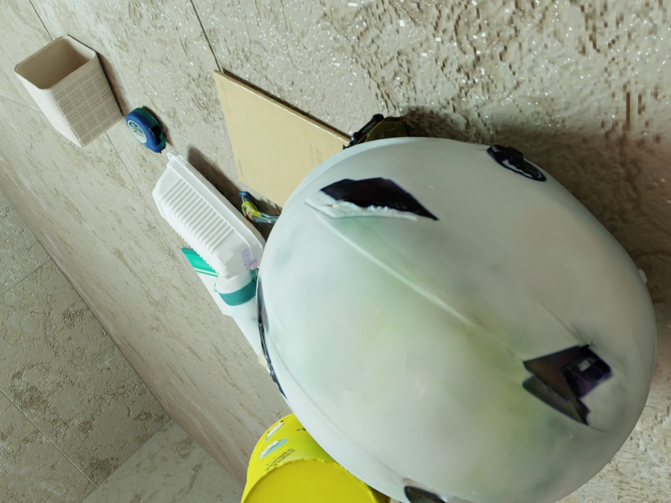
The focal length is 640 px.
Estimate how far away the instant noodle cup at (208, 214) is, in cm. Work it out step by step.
Edge pixels: (162, 173), (257, 268)
True size ~ 17.5 cm
Apparent size = sqrt((257 - 162)**2 + (268 - 173)**2) = 134 px
Depth = focal length * true size / apparent size = 640 * 17.5 / 134 = 83.6 cm
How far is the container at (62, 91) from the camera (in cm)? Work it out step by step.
Edge pixels: (44, 46), (103, 132)
True size ~ 14.3 cm
Apparent size = sqrt((103 - 44)**2 + (132 - 46)**2) = 104 px
Depth = focal length * true size / apparent size = 640 * 14.3 / 104 = 88.0 cm
